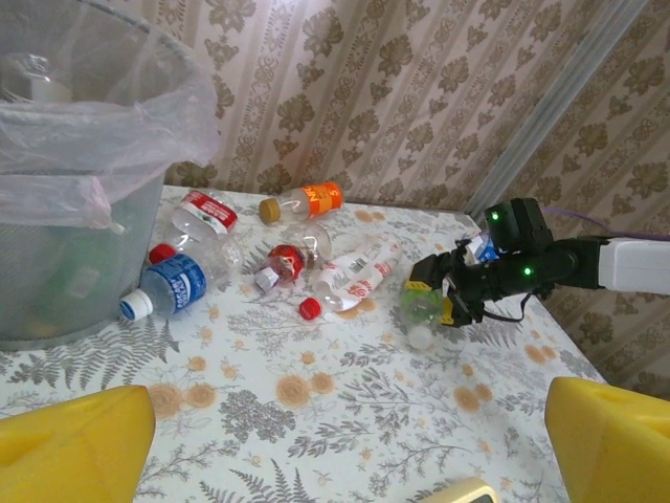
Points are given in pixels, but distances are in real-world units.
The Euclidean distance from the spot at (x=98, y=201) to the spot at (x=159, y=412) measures twenty-three centimetres.
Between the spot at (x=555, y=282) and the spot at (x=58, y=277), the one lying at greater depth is the spot at (x=555, y=282).
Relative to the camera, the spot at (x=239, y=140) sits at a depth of sixty-nine centimetres.
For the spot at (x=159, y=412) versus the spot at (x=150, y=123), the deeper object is the spot at (x=159, y=412).
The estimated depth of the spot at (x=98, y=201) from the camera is thirty centimetres.
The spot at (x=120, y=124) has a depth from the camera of twenty-seven centimetres.
